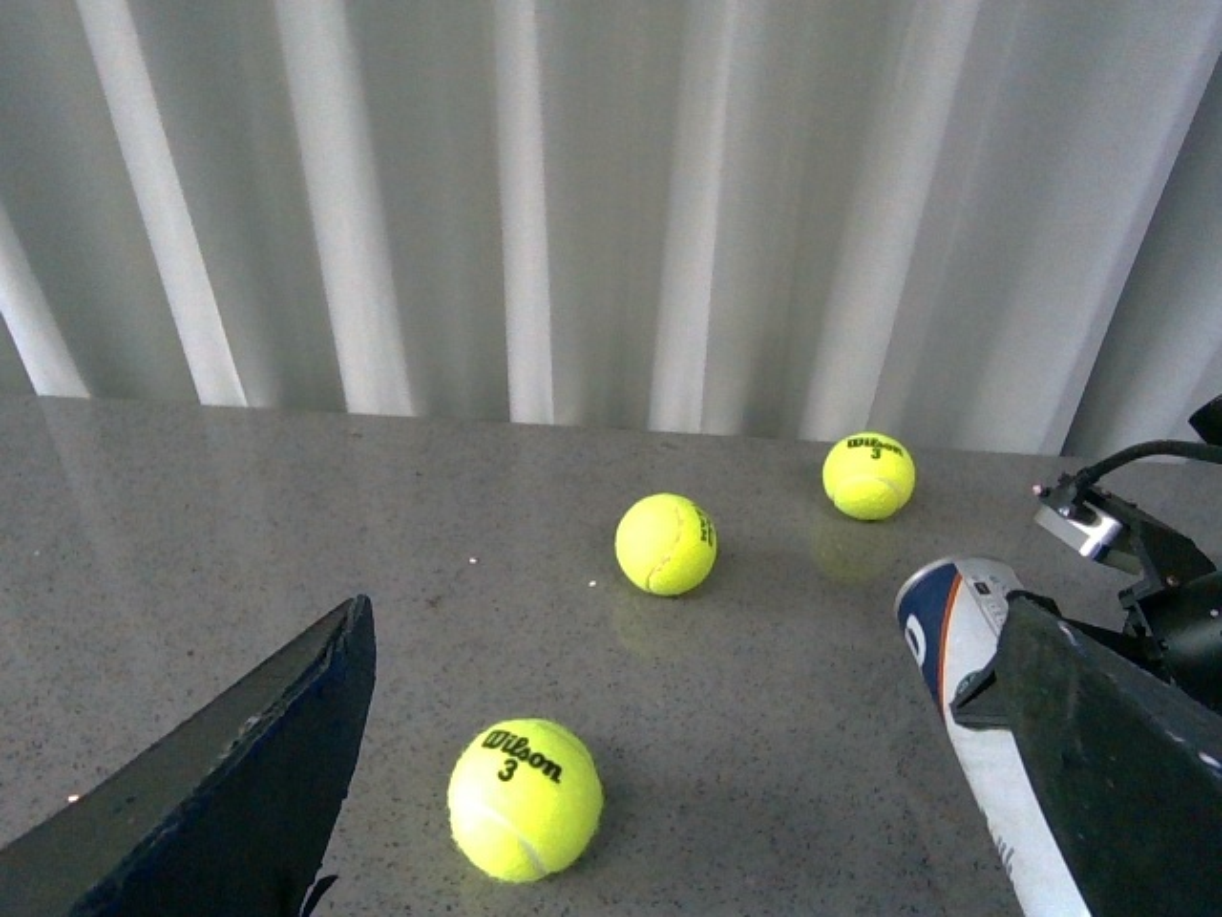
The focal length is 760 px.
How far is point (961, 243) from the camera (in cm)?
62.9
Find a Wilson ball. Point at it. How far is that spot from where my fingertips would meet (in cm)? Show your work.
Where the fingertips would meet: pixel (677, 630), depth ≈ 10.2 cm
Wilson ball: pixel (663, 535), depth ≈ 48.8 cm
Ahead = object depth - fingertip depth = 48.8 - 10.2 = 38.6 cm
Right of the fingertips ≈ 2.5 cm
Down from the fingertips ≈ 2.1 cm
Total distance = √(ahead² + right² + down²) = √(38.6² + 2.5² + 2.1²) = 38.7 cm
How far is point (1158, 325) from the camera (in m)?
0.66
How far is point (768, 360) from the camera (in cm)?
69.6
